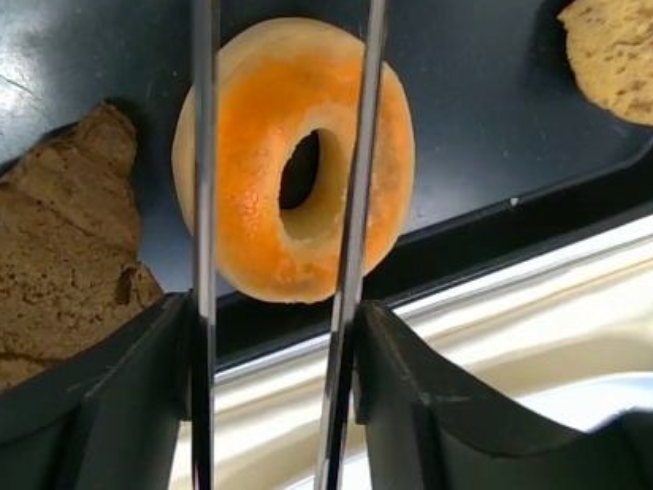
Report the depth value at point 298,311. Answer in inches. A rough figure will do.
10 inches

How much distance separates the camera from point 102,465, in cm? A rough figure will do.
8 centimeters

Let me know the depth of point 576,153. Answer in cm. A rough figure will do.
28 centimeters

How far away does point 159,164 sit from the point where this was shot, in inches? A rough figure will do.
9 inches

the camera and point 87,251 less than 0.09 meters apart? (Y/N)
N

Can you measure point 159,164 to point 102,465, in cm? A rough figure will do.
15 centimeters

